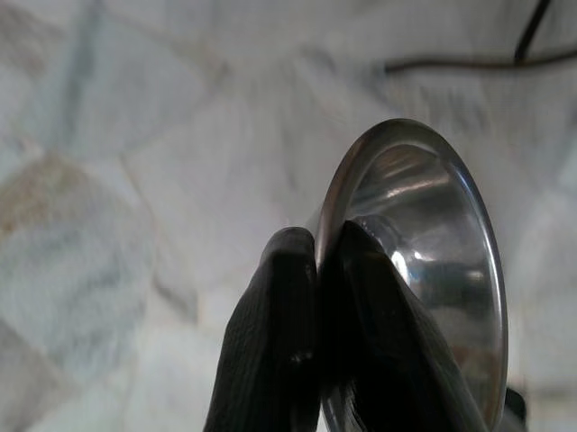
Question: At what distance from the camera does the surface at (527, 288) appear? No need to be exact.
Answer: ~0.65 meters

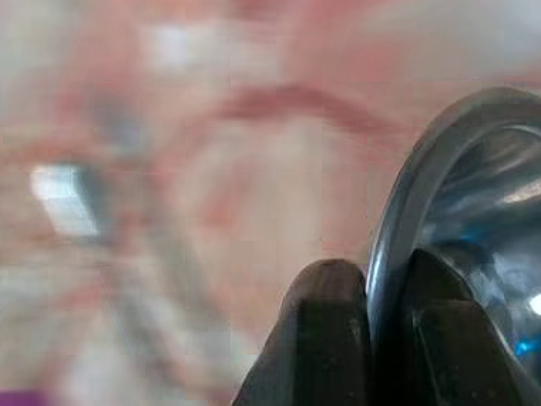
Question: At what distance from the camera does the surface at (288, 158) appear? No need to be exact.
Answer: ~0.24 meters

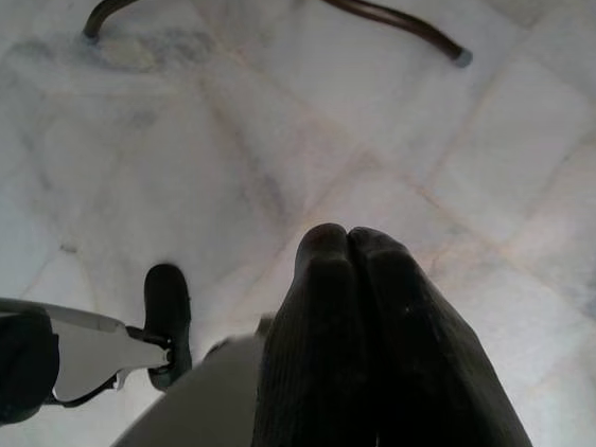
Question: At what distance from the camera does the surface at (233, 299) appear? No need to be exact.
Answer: ~0.67 meters

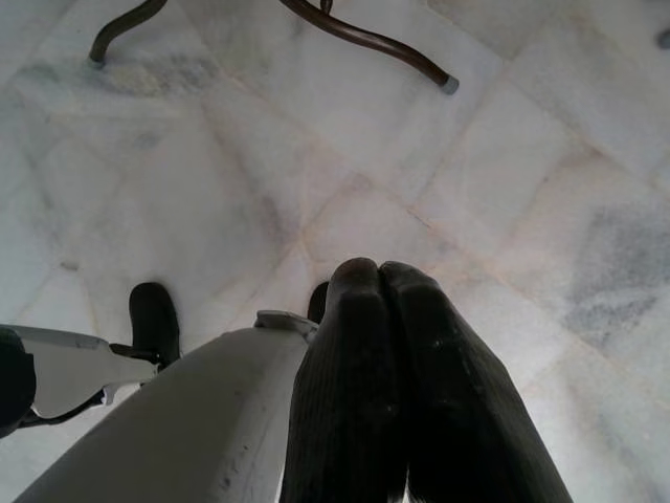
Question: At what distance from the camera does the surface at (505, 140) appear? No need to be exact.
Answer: ~0.66 meters

